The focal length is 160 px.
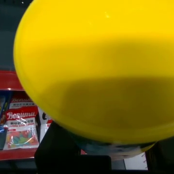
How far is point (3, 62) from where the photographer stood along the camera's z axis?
32.7 cm

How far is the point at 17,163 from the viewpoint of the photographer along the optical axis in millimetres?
650

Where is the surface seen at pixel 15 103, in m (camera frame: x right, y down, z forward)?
(-0.317, 0.075, 0.718)

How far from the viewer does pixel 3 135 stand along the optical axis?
642 millimetres

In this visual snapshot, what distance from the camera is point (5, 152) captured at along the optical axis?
2.015 ft

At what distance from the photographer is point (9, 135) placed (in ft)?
2.092

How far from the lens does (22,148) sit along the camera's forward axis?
2.050 ft

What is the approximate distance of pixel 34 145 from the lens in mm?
636

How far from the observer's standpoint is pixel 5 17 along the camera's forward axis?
0.453 metres

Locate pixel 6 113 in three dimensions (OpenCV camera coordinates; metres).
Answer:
(-0.338, 0.112, 0.685)

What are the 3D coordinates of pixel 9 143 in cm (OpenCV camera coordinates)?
(-30.2, 21.9, 62.6)

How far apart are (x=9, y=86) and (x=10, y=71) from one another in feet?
0.093

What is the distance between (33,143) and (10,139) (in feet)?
0.290

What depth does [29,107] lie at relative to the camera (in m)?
0.700
